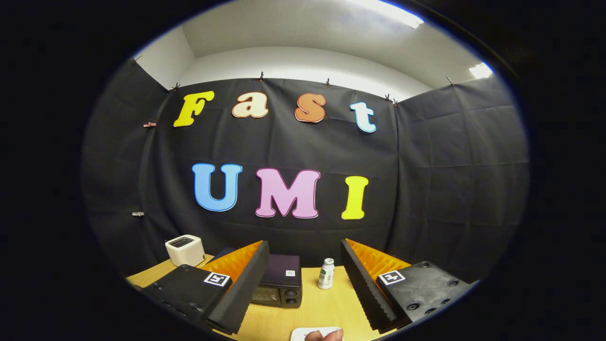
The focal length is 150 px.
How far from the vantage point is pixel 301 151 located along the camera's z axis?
0.826 m

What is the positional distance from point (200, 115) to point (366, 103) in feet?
3.627

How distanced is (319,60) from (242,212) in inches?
57.07

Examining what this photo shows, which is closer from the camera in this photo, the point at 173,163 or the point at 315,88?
the point at 173,163

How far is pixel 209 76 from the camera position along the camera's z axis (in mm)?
786

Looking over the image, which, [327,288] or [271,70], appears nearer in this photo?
[327,288]

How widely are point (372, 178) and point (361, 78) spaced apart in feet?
3.224

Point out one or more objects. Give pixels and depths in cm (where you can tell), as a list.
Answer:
- wooden table (326,310)
- white box-shaped appliance (184,250)
- white plate (302,333)
- dark toaster oven (280,281): 34.8 cm
- small white bottle (326,273): 49.2 cm

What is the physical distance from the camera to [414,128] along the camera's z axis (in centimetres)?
80.0

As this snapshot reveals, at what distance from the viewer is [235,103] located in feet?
2.523

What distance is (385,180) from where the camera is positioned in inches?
35.48

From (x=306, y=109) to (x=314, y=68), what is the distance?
1.753ft

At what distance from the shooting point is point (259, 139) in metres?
0.794

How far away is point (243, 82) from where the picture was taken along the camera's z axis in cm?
77.9

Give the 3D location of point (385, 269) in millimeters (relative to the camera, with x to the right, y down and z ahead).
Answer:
(52, 70, 75)

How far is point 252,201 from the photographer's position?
780 millimetres

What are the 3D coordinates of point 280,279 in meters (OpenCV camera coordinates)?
(-0.076, 0.348, 0.359)

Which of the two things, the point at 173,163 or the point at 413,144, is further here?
the point at 413,144
